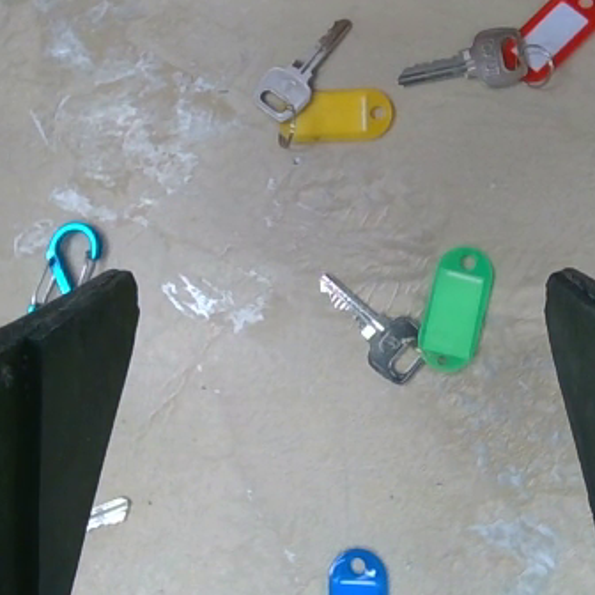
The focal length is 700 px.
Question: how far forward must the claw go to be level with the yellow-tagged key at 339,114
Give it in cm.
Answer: 13.2

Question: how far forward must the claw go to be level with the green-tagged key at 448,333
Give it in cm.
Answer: 5.0

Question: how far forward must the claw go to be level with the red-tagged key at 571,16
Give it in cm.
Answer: 15.7

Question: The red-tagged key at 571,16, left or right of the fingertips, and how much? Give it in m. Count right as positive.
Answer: 0.094

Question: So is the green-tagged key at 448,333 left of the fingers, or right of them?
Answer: right

